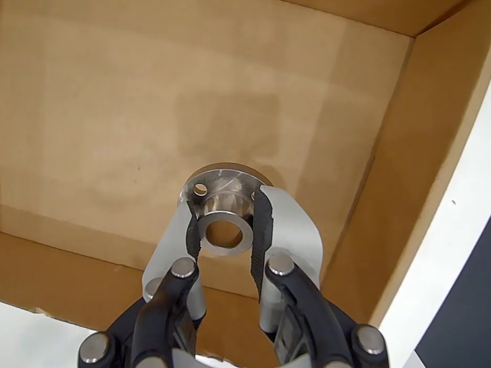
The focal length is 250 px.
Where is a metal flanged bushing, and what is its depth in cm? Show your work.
Location: (219, 191)
Endpoints: (206, 248), (233, 163)
Apparent span = √((233 − 206)² + (248 − 163)²) = 89 px
True span ≈ 4.7 cm
Distance = focal length × true span / apparent span = 250 × 4.7 / 89 = 13.2 cm
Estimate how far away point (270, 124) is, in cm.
16.7
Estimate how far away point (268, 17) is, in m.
0.148
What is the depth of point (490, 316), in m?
0.580
